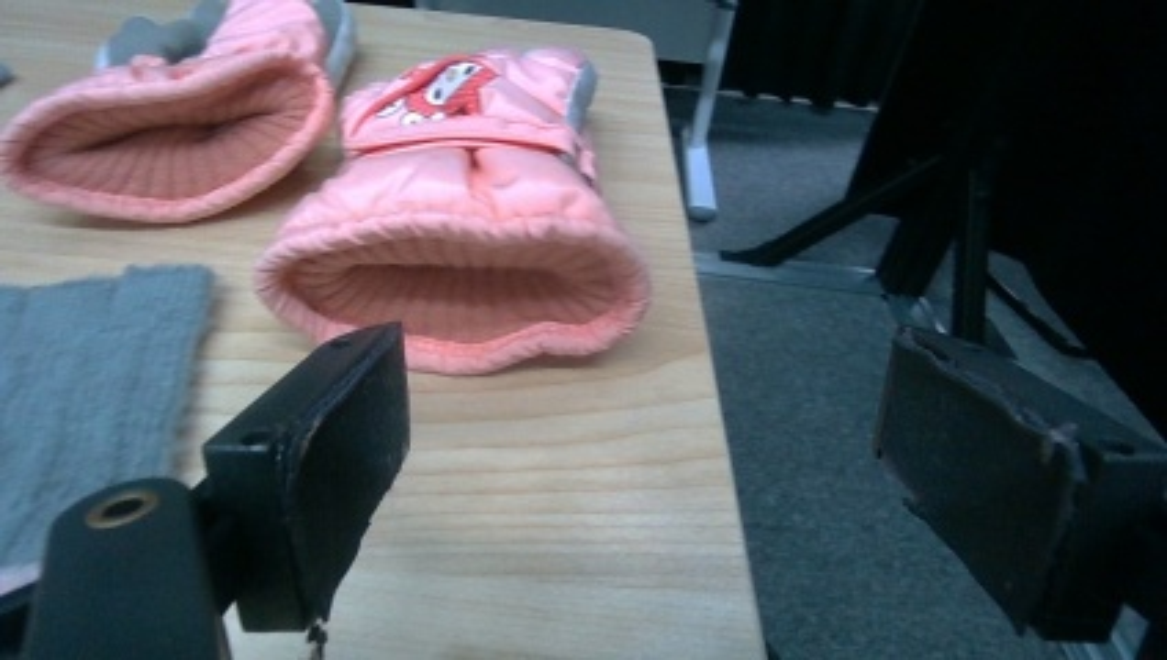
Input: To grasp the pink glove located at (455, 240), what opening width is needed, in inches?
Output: About 3.2 in.
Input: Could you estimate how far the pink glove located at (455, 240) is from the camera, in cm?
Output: 13.8 cm or so.
